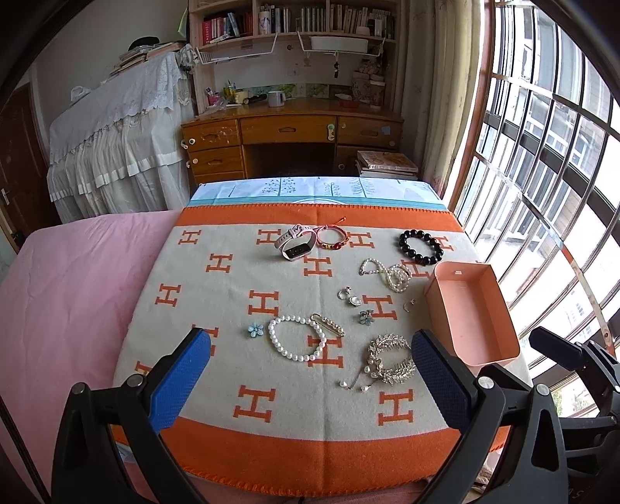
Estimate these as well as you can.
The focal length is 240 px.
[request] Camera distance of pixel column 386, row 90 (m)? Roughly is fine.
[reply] 1.15 meters
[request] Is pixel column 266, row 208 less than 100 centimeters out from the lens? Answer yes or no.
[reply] Yes
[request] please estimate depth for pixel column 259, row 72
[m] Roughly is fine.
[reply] 1.20 meters
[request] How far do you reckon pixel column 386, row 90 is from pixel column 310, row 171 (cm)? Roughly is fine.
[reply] 75 centimeters
